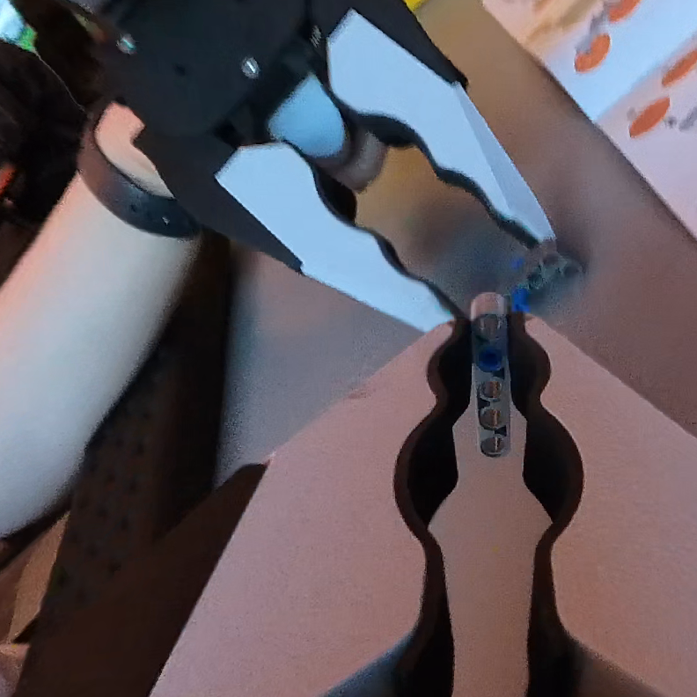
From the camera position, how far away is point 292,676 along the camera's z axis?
0.228 ft

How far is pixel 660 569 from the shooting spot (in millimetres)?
72

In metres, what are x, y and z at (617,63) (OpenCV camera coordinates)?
(0.100, -0.104, 0.249)

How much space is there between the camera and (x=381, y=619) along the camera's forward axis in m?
0.073

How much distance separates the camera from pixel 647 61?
244mm

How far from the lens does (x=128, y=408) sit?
394 mm

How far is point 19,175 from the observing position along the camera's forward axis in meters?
3.396

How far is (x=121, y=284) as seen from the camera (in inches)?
14.47

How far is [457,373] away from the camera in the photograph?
0.410ft

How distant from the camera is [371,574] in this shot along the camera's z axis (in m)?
0.079
